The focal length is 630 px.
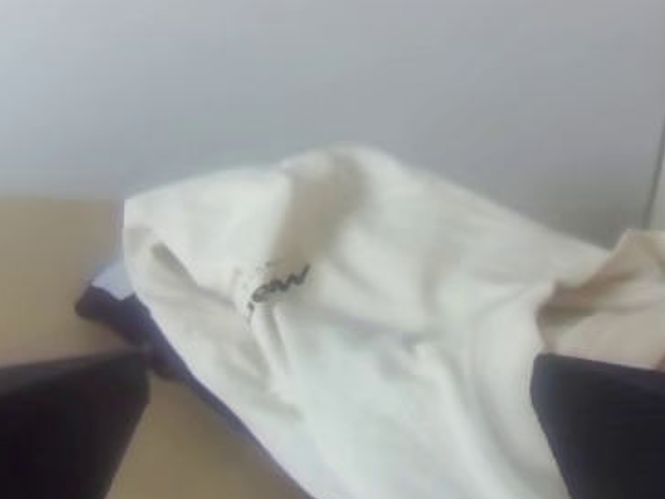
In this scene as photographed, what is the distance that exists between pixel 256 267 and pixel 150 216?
9.6 cm

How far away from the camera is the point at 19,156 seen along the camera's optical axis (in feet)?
2.324

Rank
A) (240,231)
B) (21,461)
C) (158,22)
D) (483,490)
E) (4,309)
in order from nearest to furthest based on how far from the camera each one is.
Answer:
(21,461), (483,490), (240,231), (4,309), (158,22)

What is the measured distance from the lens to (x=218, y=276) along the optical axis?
0.300 m

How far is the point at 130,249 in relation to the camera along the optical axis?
339 mm

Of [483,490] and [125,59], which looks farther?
[125,59]

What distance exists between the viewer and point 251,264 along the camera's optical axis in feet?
0.909

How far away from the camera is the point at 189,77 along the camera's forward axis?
0.687 metres

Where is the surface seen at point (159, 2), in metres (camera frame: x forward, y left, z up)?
(0.647, 0.195, 0.274)

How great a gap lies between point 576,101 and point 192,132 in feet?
1.555

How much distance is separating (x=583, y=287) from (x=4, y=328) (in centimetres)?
32.4

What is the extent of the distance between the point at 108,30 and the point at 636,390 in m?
0.703

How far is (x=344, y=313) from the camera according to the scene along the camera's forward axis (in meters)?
0.260

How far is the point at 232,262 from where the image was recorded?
0.286m

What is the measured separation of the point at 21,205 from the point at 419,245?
0.407 meters

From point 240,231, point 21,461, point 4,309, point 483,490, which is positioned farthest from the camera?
point 4,309

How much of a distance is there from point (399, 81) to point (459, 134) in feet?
0.329

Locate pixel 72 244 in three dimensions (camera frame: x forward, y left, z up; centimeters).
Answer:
(46.8, 20.6, 0.2)

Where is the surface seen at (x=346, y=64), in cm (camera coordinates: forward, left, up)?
(69.5, -1.5, 21.0)

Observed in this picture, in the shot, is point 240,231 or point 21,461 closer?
point 21,461

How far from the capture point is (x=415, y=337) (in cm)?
23.9

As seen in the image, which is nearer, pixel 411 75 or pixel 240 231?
pixel 240 231

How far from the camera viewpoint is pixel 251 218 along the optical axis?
307mm
